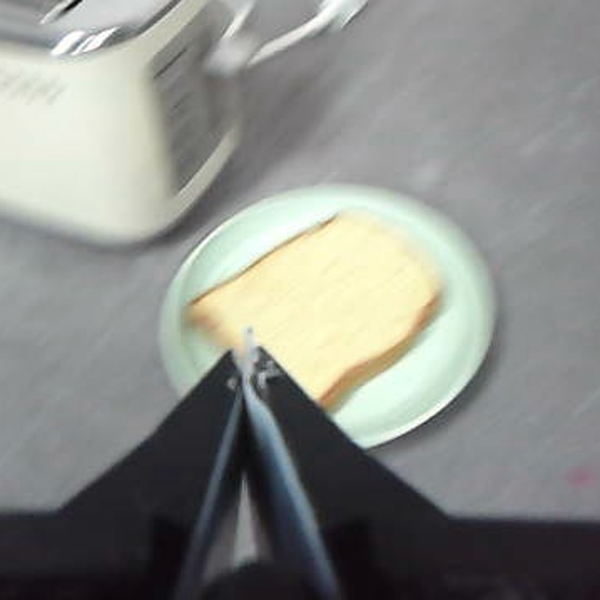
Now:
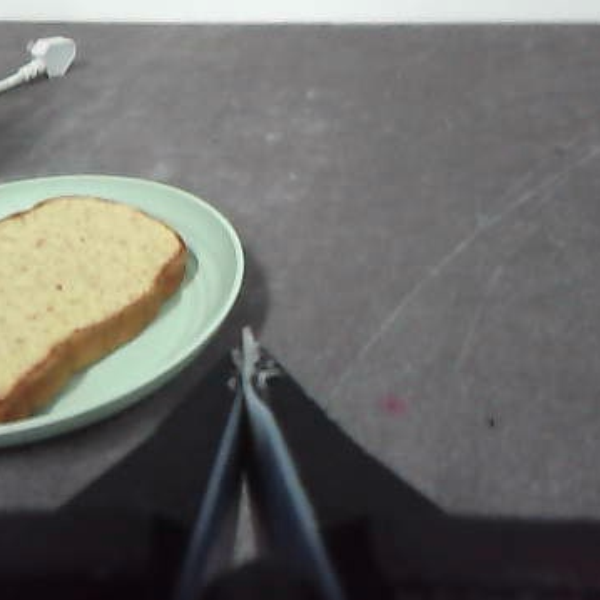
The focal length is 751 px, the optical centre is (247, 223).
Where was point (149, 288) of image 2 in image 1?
[411, 328]
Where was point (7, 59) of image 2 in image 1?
out of view
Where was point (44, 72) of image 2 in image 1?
[333, 24]
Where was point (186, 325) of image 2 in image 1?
[436, 360]
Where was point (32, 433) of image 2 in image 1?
hidden
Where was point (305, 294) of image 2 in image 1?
[534, 347]
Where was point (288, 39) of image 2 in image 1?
out of view
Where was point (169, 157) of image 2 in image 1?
[435, 159]
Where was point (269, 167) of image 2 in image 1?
[524, 189]
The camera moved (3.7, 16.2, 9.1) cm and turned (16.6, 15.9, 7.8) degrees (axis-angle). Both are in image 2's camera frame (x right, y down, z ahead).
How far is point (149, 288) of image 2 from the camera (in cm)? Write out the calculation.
In image 1: (411, 328)
Lens distortion: small
Without the rotation = (411, 328) rotated by (-16.6, -15.9, -7.8) degrees = (233, 550)
Shift in y = 550 − 288 = 262 px
Pixels from centre = 550 − 223 = 327 px
Depth = (focal length × move down − pixels from centre × move ahead) ÷ shift = (751 × 16.2 − 327 × 9.1) ÷ 262 = (12166.2 − 2975.7) ÷ 262 = 9190.5 ÷ 262 = 35.1 cm
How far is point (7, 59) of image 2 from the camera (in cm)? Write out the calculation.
In image 1: out of view, so can't triangulate
Depth by eye ≈ 71.7 cm
